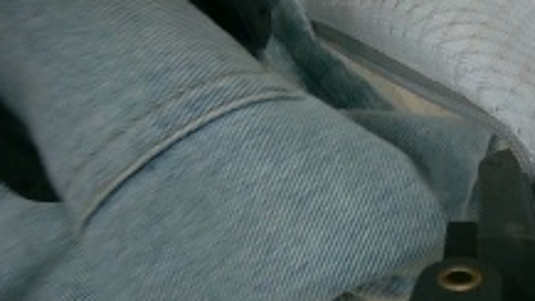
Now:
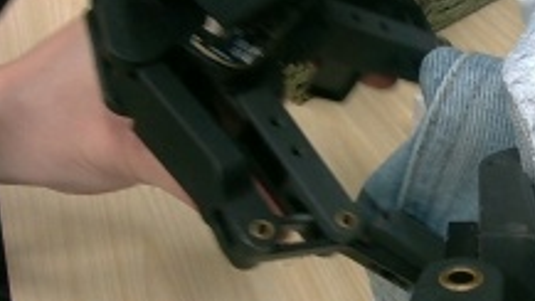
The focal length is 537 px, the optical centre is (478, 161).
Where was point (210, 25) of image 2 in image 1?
out of view
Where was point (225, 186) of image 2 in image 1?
moved
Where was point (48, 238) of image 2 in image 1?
out of view
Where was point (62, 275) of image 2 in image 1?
out of view
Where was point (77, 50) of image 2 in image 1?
out of view
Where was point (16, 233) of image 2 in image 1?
out of view
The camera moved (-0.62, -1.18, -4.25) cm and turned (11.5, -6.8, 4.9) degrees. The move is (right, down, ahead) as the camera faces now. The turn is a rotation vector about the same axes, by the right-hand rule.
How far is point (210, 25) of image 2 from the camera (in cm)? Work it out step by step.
In image 1: out of view, so can't triangulate
Estimated depth ≈ 13.2 cm
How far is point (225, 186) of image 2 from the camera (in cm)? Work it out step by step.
In image 1: it moved, so can't triangulate
Estimated depth ≈ 12.8 cm
